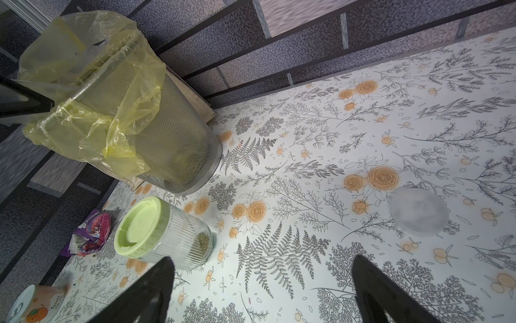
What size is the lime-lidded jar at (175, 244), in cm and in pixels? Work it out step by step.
True span ≈ 14.5 cm
Edges: (123, 217), (205, 261)
Span in pixels = √((205 - 123)² + (261 - 217)²) = 93 px
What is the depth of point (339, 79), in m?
0.43
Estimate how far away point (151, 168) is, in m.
0.34
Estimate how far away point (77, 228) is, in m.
0.52
